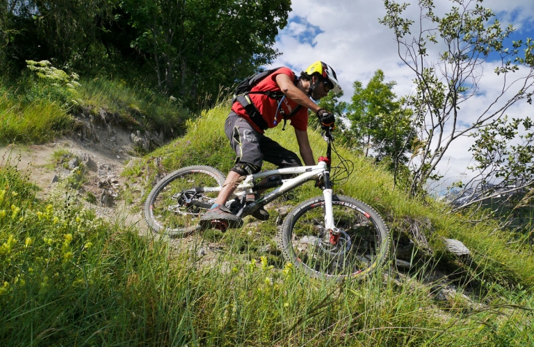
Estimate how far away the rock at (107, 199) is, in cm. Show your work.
Endpoints: (105, 189), (105, 206)
Physical size ≈ 28.9 cm
Size in the image = 206 − 189 = 17 px
Focal length ≈ 330 px
Distance = focal length × physical size ÷ size in the image = 330 × 28.9 ÷ 17 = 561.0 cm
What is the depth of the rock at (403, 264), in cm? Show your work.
Endpoints: (395, 261), (410, 266)
Physical size ≈ 21.8 cm
Size in the image = √((410 − 395)² + (266 − 261)²) = 16 px
Distance = focal length × physical size ÷ size in the image = 330 × 21.8 ÷ 16 = 449.6 cm
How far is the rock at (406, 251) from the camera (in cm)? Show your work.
Endpoints: (409, 239), (409, 260)
Physical size ≈ 28.1 cm
Size in the image = 260 − 239 = 21 px
Distance = focal length × physical size ÷ size in the image = 330 × 28.1 ÷ 21 = 441.6 cm
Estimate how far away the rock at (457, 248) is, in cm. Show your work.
Endpoints: (444, 241), (470, 252)
Physical size ≈ 37.3 cm
Size in the image = √((470 − 444)² + (252 − 241)²) = 28 px
Distance = focal length × physical size ÷ size in the image = 330 × 37.3 ÷ 28 = 439.6 cm
